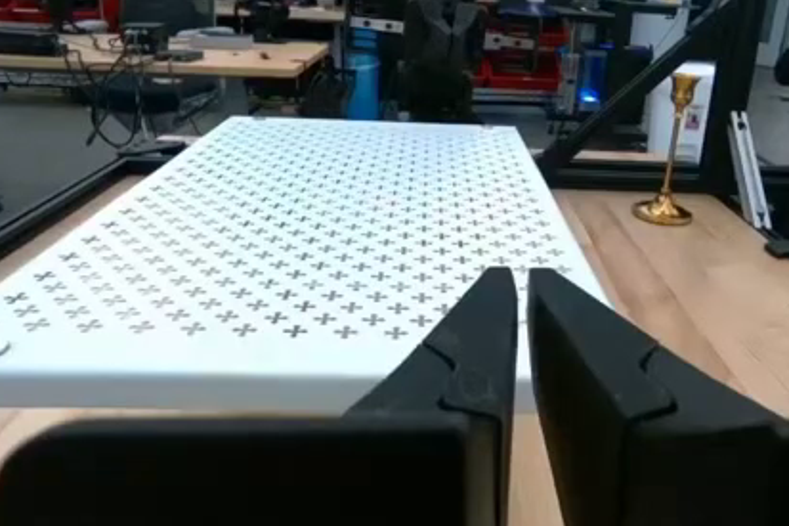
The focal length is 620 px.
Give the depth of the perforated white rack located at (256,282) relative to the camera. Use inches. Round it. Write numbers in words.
nine inches
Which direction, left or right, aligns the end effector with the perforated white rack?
left
